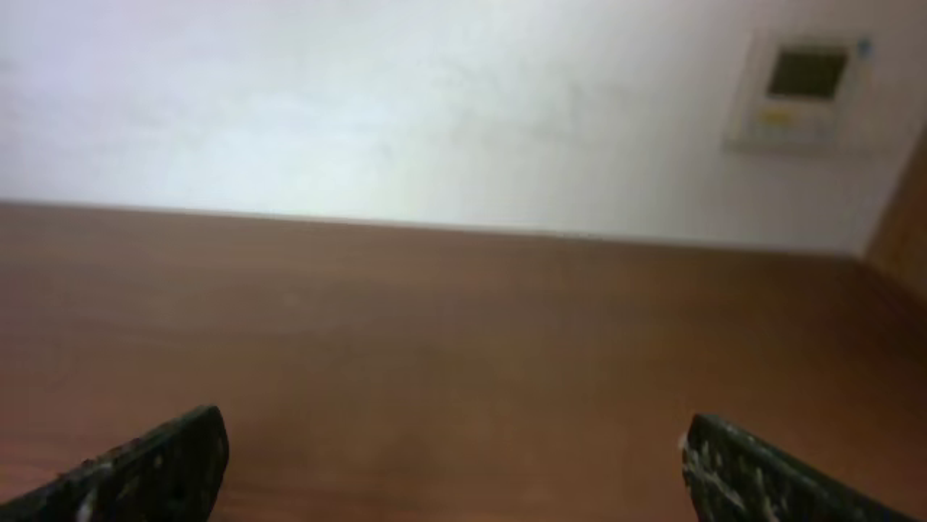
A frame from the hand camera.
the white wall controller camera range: 52.7 cm
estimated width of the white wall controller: 13.1 cm
